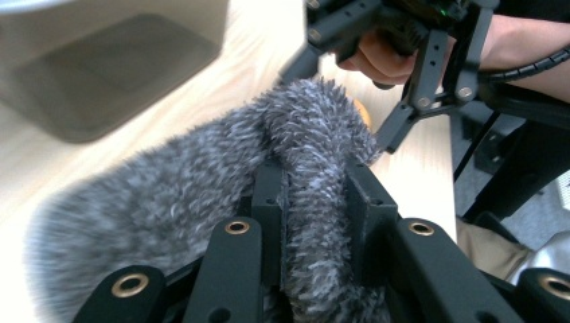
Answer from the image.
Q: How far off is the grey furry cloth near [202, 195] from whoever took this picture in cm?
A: 9.9 centimetres.
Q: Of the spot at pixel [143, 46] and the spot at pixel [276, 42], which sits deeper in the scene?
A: The spot at pixel [276, 42].
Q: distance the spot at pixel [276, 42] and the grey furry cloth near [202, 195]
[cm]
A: 31.8 centimetres.
